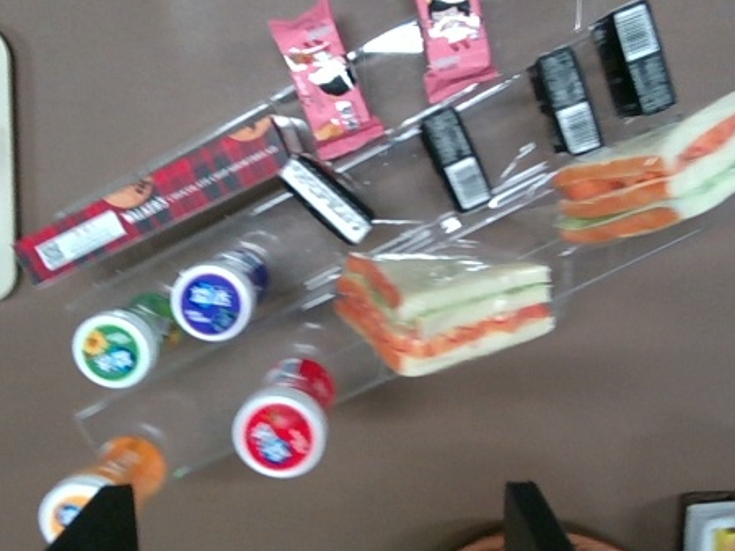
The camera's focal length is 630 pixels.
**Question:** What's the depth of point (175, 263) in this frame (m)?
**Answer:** approx. 0.586 metres

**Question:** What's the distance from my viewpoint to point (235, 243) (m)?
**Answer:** approx. 0.579 metres

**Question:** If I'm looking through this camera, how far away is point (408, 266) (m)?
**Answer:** approx. 0.391 metres

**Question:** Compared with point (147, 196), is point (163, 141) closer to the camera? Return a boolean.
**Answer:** false

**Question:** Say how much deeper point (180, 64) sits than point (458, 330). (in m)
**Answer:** approx. 0.201 metres

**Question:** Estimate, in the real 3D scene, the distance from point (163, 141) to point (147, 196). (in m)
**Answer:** approx. 0.122 metres

